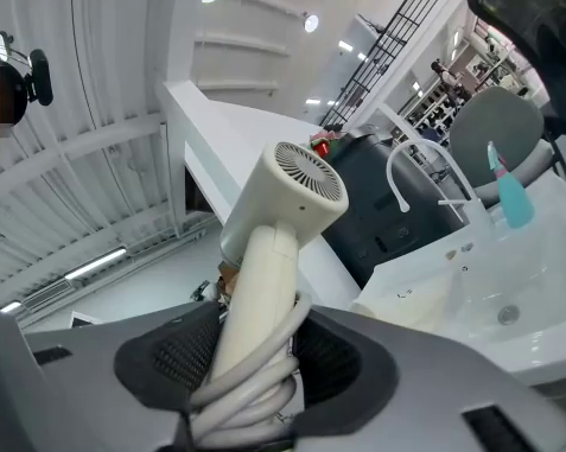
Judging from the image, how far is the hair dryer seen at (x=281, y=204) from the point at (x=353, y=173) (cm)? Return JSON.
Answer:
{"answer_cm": 79.0}
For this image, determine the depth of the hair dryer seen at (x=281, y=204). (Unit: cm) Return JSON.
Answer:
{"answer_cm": 10.0}
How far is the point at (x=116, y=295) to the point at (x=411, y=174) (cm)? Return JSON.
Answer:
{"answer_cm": 504.3}
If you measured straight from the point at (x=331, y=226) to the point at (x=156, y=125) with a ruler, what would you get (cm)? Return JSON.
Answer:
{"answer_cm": 184.6}
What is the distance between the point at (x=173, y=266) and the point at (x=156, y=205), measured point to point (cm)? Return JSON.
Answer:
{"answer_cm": 166.4}
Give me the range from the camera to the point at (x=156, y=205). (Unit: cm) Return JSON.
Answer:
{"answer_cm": 268.8}
